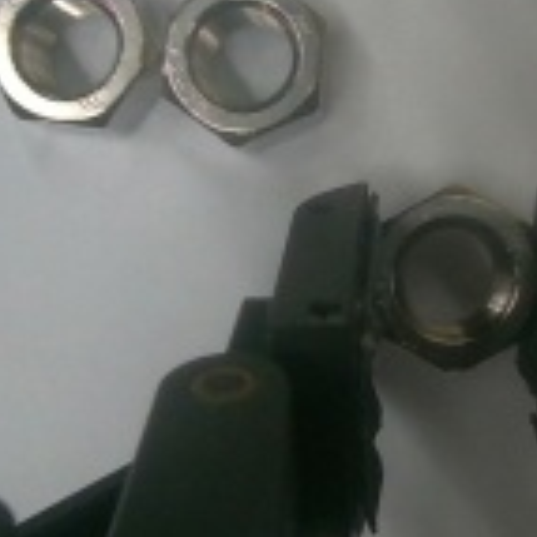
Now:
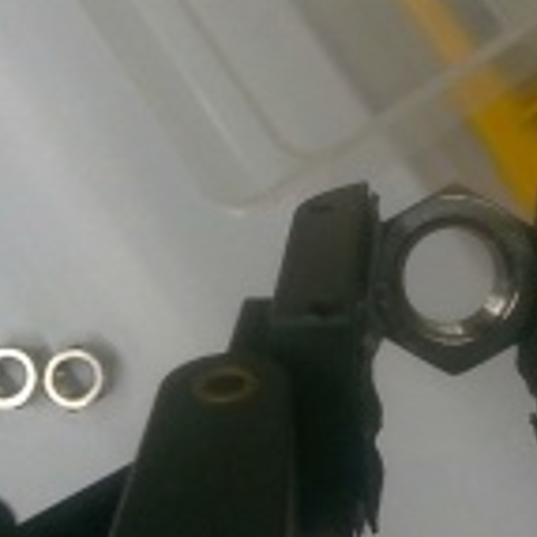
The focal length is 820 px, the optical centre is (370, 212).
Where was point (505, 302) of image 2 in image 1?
moved
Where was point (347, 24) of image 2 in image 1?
out of view
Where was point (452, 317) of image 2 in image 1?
moved
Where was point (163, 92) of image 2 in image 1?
out of view
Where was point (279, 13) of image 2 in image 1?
out of view
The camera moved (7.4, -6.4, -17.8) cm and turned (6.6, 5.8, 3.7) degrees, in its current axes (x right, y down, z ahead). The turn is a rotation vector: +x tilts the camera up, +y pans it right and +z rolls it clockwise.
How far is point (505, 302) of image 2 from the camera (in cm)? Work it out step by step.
In image 1: it moved, so can't triangulate
Estimated depth ≈ 9.2 cm
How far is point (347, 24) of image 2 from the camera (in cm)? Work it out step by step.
In image 1: out of view, so can't triangulate
Estimated depth ≈ 31.9 cm
